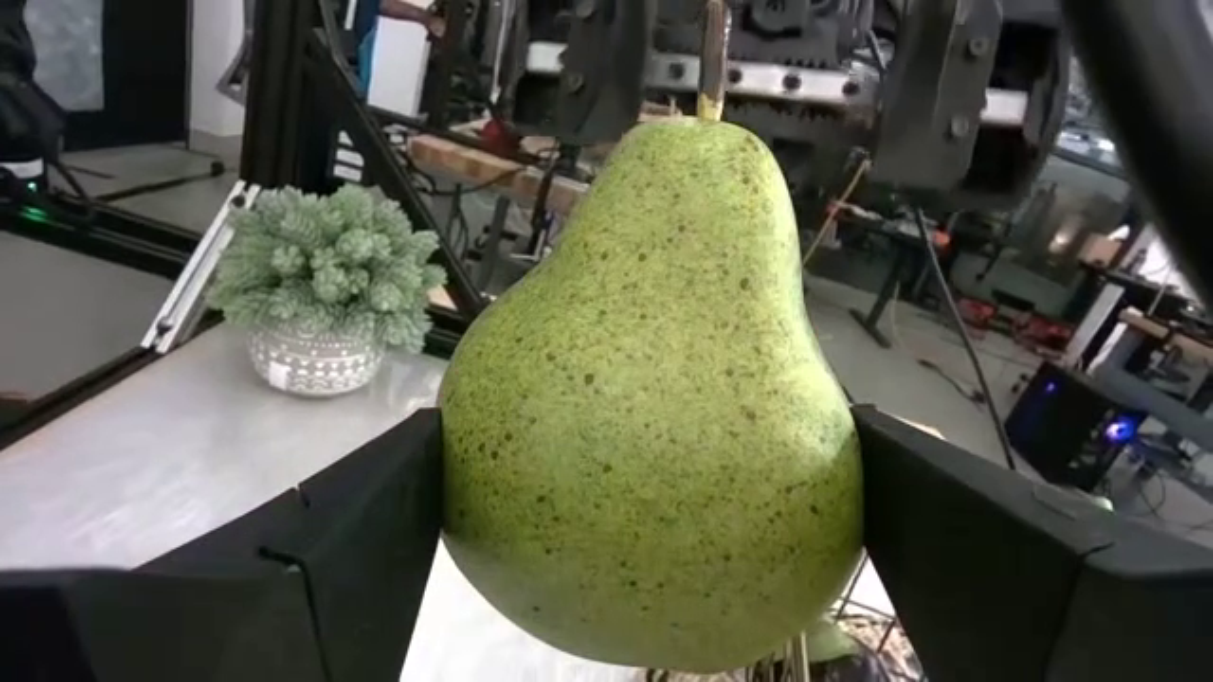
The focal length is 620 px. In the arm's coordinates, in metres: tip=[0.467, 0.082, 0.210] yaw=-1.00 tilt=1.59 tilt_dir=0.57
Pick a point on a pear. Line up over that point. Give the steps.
Pear: at (652, 387)
Going straight down, the gripper lands at: (660, 441)
Gap right in the image ≈ -0.009 m
Gap up in the image ≈ -0.017 m, ignoring height (the point only appears above the landing spot because of the viewpoint)
Image right, in the arm's axes = (cos(yaw), sin(yaw)) = (cos(-1.00), sin(-1.00)) = (0.540, -0.841)
Image up, in the arm's axes = (-sin(yaw), cos(yaw)) = (0.841, 0.540)
Move = gap right × image right + gap up × image up = -0.009 × (0.540, -0.841) + (-0.017) × (0.841, 0.540) = (-0.019, -0.002) m
Target = tip + move = (0.467, 0.082) + (-0.019, -0.002) = (0.448, 0.080) m
Length of the move = √((-0.019)² + (-0.002)²) = 0.019 m
Lined up to begin with (within 0.02 m)? 0.019 < 0.02, so yes
